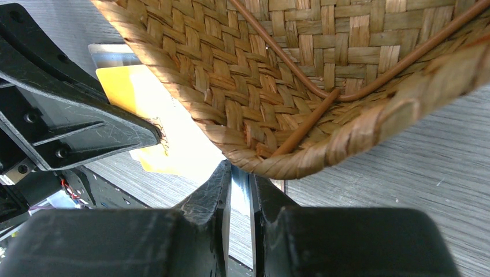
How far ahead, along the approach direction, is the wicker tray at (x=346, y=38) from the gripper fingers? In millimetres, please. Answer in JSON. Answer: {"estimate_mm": 6}
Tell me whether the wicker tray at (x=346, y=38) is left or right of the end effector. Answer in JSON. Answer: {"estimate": "right"}
